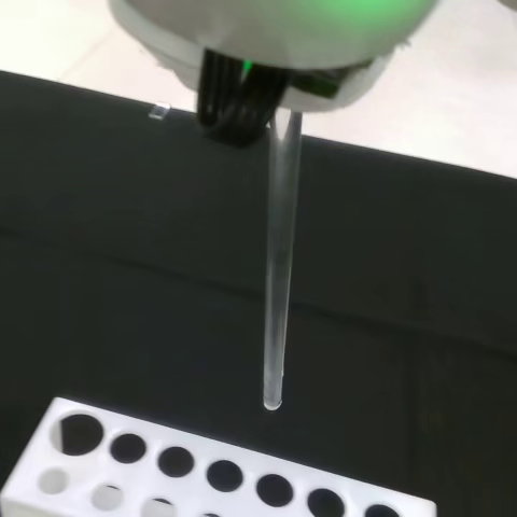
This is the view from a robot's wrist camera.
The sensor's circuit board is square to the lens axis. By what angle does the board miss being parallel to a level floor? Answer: 52°
